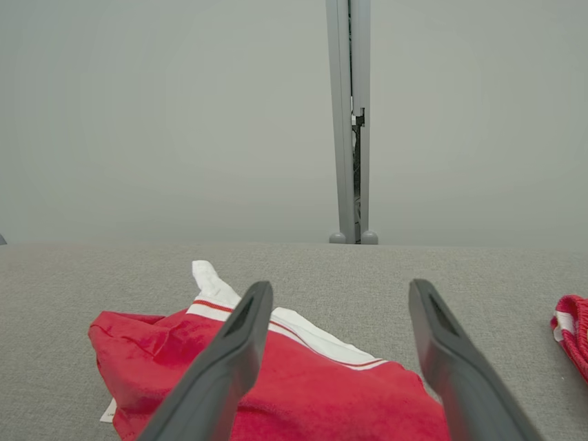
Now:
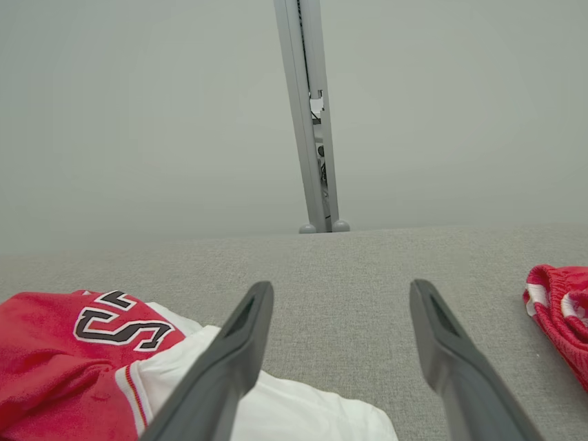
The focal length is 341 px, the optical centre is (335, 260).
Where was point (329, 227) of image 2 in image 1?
[358, 236]
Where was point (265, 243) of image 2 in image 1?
[306, 251]
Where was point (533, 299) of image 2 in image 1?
[561, 326]
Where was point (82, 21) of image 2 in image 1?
[146, 29]
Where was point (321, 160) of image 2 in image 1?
[356, 166]
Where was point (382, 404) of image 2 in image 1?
hidden
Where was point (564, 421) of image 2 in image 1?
[585, 439]
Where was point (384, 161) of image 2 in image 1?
[418, 178]
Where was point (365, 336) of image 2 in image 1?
[403, 347]
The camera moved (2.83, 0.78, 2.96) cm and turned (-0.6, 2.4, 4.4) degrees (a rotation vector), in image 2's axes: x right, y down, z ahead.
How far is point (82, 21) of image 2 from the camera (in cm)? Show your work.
Same point in image 1: (146, 29)
Lens distortion: too large to triangulate
Depth: about 56.0 cm
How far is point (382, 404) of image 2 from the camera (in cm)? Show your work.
Same point in image 1: hidden, so can't triangulate
Depth: about 22.0 cm
